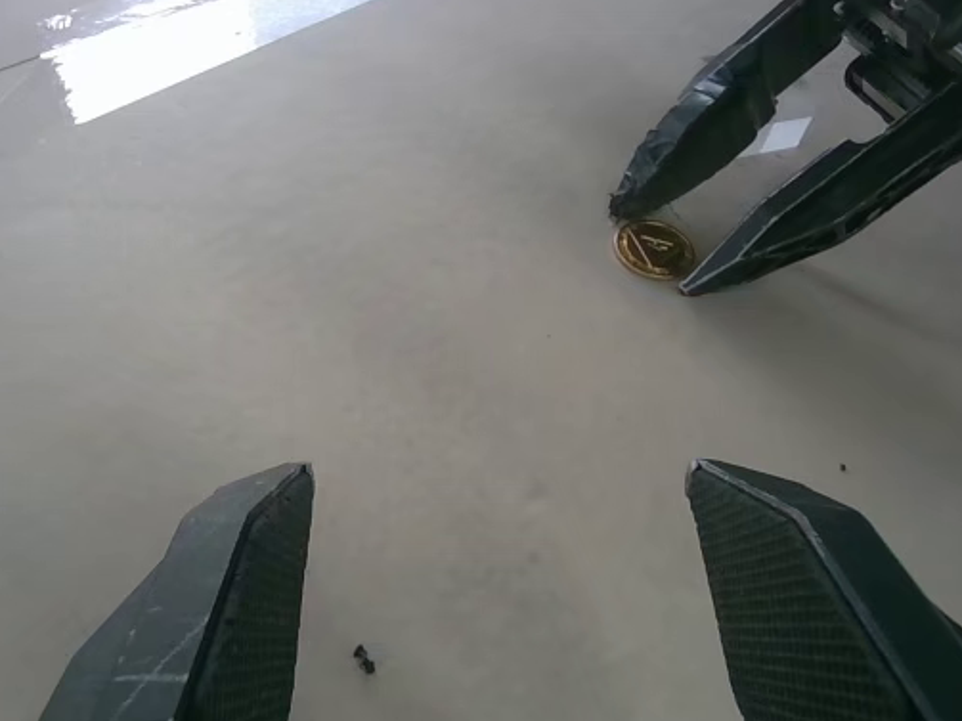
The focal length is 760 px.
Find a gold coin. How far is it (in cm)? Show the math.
Pixel: (651, 249)
Endpoints: (616, 250), (693, 250)
Span in pixels = 693 - 616 = 77 px
Physical span: about 2.2 cm
Depth = focal length * physical span / span in pixels = 760 * 2.2 / 77 = 21.7 cm
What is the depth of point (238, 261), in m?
0.20
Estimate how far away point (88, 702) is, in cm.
6.0
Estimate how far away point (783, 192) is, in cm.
18.5
